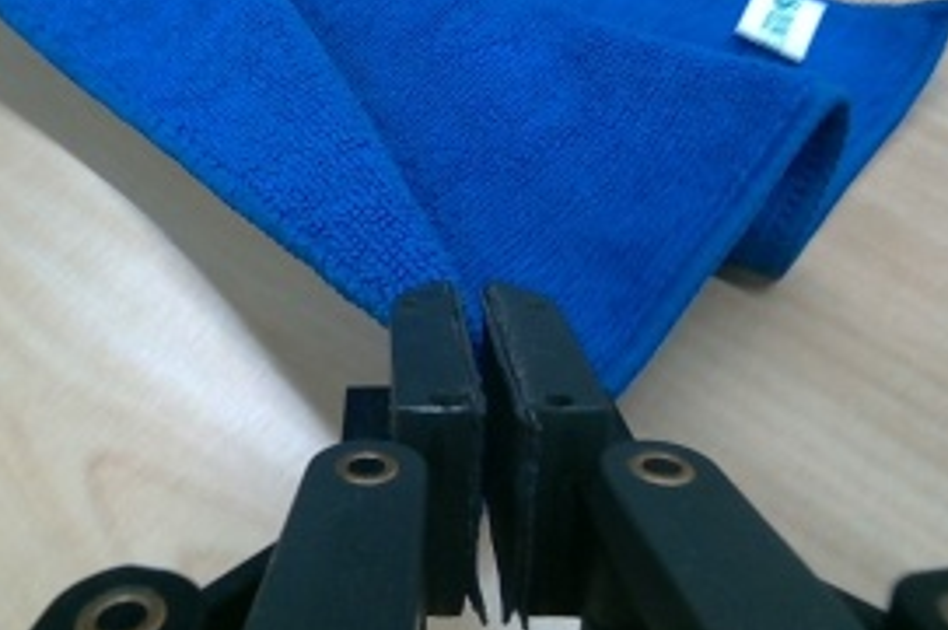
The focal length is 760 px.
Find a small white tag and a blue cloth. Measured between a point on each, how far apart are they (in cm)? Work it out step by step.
Small white tag: at (781, 15), depth ≈ 22.4 cm
Blue cloth: at (432, 61), depth ≈ 21.4 cm
Gap in the image plane ≈ 10.6 cm
Depth gap = 22.4 - 21.4 = 1.0 cm
Distance = √(gap in the image plane² + depth gap²) = √(10.6² + 1.0²) = 10.6 cm
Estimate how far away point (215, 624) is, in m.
0.06
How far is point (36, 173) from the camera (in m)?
0.20
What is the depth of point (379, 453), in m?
0.07
